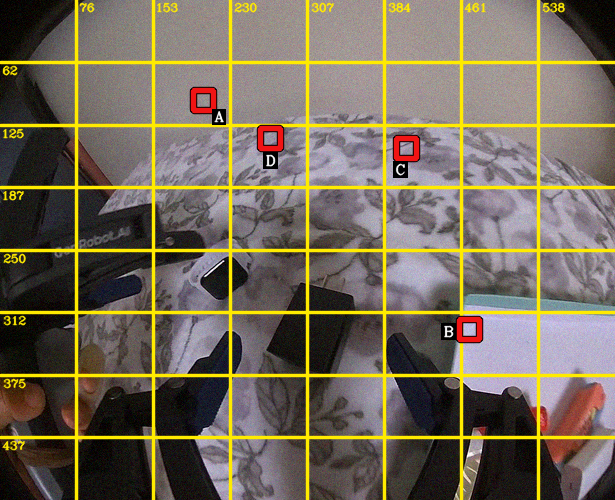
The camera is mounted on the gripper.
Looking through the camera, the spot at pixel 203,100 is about 37.9 cm away.
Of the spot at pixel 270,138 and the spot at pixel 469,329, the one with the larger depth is the spot at pixel 270,138.
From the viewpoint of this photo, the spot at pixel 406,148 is 23.4 cm away.
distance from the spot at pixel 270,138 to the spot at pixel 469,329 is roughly 35.5 cm
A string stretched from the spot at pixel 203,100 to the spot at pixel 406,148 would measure 44.5 cm.
